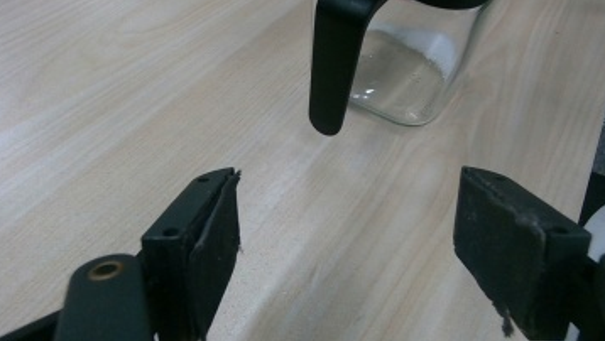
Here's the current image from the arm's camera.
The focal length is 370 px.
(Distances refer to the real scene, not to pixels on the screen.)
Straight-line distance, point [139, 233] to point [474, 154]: 15 cm.
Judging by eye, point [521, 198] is 8 cm from the camera.
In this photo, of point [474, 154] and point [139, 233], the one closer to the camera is point [139, 233].
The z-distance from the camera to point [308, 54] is 22 cm.
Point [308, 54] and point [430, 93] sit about 7 cm from each other.
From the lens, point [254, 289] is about 14 cm away.
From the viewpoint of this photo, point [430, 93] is 19 cm away.
